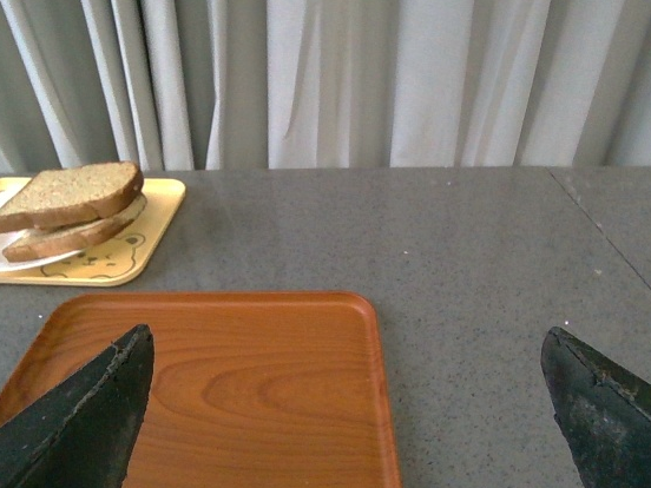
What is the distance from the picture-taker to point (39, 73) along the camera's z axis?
0.611 metres

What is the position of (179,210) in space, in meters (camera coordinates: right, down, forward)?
(-0.190, -0.044, 0.605)

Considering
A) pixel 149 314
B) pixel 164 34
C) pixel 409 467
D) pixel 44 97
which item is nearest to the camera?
pixel 409 467

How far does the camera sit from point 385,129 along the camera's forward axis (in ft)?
2.267

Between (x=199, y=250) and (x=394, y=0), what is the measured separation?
0.394 metres

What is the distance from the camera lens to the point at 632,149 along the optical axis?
705 millimetres

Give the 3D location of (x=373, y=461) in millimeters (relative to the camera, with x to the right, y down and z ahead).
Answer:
(33, 151, 328)

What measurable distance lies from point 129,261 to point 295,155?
285mm

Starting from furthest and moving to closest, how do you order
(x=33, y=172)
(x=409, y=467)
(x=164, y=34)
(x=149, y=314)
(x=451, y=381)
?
(x=33, y=172)
(x=164, y=34)
(x=149, y=314)
(x=451, y=381)
(x=409, y=467)

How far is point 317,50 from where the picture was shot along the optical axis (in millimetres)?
584

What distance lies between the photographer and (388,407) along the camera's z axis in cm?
35.8

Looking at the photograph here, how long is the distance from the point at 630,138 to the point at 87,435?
0.815 metres

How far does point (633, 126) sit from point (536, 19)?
254 mm

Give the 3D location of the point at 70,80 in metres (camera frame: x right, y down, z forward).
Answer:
(-0.362, -0.232, 0.644)

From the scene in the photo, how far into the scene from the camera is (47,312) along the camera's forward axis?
454 mm

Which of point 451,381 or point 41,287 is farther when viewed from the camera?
point 41,287

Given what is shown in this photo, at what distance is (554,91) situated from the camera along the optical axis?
2.083ft

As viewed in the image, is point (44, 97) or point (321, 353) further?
point (44, 97)

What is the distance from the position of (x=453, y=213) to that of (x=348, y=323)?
0.794 feet

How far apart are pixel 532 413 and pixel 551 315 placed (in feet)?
0.390

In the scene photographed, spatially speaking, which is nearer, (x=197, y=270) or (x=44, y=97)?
(x=197, y=270)

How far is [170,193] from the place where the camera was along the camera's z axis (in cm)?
63.6

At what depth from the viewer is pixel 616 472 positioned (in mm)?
81
